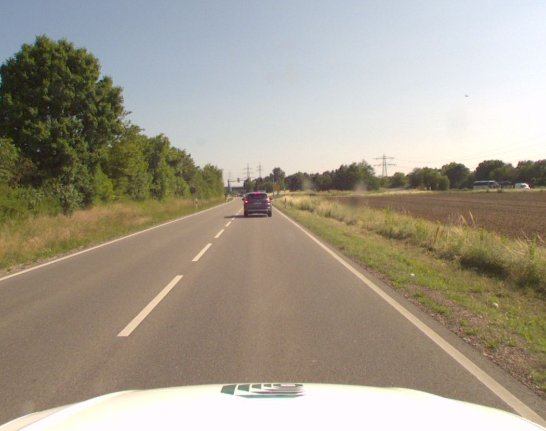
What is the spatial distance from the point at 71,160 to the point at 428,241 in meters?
16.2

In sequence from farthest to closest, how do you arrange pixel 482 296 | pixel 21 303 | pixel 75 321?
1. pixel 482 296
2. pixel 21 303
3. pixel 75 321

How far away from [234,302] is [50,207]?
17.0 meters

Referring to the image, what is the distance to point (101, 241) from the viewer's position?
17168 mm

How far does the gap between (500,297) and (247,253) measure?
254 inches

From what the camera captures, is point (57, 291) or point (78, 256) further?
point (78, 256)

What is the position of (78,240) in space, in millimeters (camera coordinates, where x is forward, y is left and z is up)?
(16435, 6472, -792)

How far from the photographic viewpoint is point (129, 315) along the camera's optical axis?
625 cm

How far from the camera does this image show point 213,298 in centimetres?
728

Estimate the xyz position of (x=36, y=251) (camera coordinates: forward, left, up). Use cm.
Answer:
(1392, 669, -99)

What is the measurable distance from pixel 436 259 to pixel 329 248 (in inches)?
115

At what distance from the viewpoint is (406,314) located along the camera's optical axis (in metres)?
6.26

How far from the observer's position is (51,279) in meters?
9.14

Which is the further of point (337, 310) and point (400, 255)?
point (400, 255)

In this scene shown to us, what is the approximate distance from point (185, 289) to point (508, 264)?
5826 millimetres

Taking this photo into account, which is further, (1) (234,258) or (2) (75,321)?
(1) (234,258)

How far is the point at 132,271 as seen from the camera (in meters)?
9.96

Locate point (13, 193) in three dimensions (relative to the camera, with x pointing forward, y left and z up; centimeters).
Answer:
(1873, 991, 84)

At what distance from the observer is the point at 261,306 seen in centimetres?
685

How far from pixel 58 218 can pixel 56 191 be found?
4.82 ft

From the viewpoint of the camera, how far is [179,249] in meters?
13.8

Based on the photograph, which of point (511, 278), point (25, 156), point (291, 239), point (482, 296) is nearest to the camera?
point (482, 296)

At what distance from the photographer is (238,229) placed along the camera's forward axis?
69.3 feet
